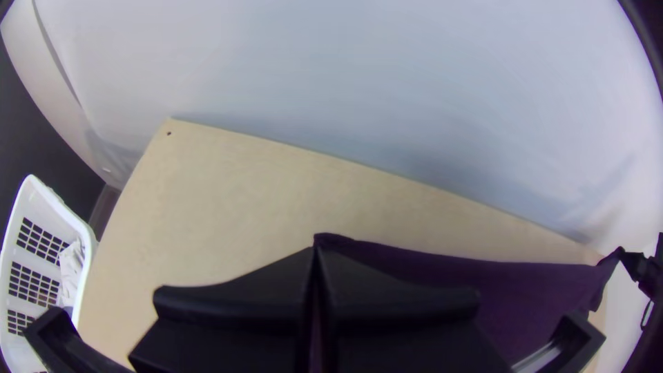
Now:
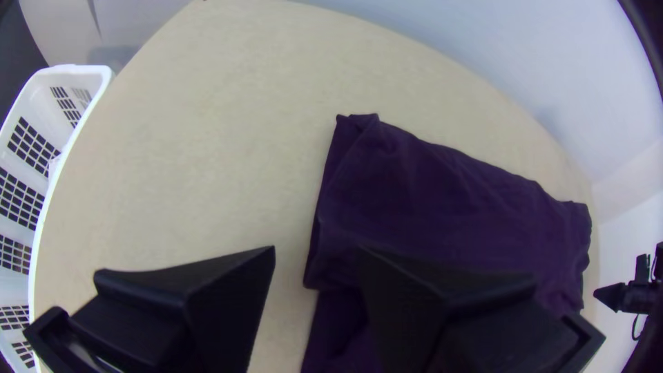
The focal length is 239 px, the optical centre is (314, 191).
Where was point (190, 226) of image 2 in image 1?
out of view
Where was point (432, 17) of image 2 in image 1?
[453, 150]
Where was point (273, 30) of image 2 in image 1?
[241, 213]
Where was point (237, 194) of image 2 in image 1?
out of view
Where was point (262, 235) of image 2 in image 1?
out of view
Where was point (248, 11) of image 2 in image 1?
[215, 168]
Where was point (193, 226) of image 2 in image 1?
out of view
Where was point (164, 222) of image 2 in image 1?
out of view
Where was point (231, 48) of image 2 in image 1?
[195, 250]
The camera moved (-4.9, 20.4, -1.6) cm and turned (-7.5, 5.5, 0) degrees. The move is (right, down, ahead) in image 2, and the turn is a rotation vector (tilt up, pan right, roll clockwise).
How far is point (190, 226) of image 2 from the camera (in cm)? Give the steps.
Match in image 1: out of view, so can't triangulate
Depth: about 16.6 cm
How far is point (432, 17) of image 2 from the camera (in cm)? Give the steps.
Match in image 1: (453, 150)
Lens distortion: too large to triangulate
Depth: about 28.4 cm
